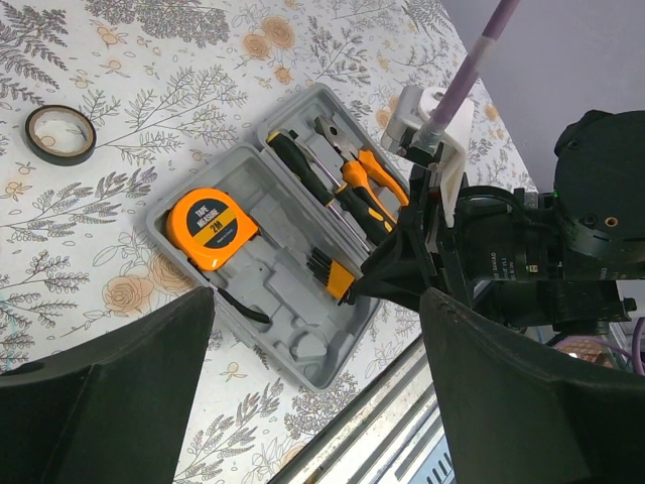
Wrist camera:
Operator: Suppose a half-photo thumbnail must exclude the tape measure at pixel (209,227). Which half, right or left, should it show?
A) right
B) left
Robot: A)
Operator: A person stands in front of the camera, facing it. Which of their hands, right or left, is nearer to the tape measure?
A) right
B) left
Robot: A)
